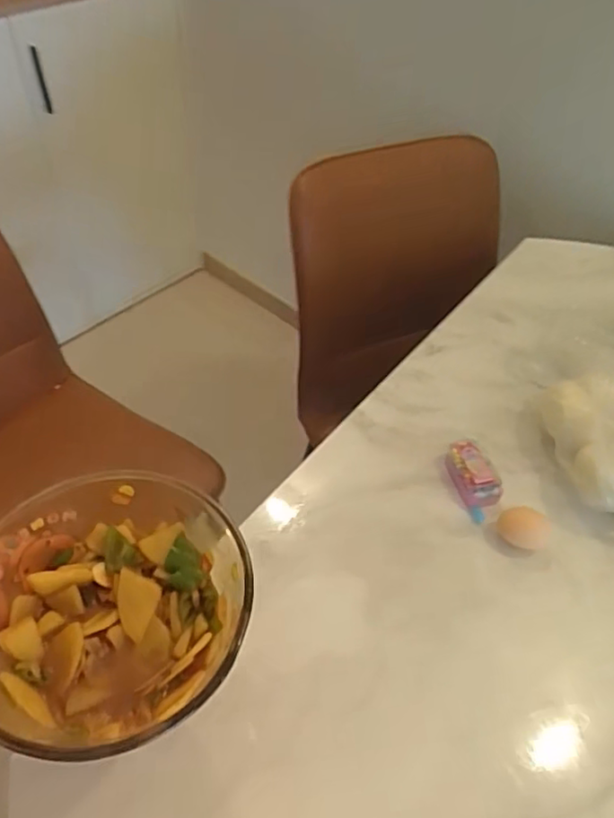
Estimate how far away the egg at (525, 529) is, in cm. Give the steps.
Edge pixels: (495, 529), (549, 529)
True size ≈ 5.7 cm
Size in the image = 549 - 495 = 54 px
Focal length ≈ 600 px
Distance from the camera = focal length × true size / size in the image = 600 × 5.7 / 54 = 63.3 cm
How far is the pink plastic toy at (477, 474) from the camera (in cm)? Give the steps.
Edge pixels: (455, 442), (489, 507)
True size ≈ 8.4 cm
Size in the image = √((489 - 455)² + (507 - 442)²) = 73 px
Distance from the camera = focal length × true size / size in the image = 600 × 8.4 / 73 = 69.0 cm
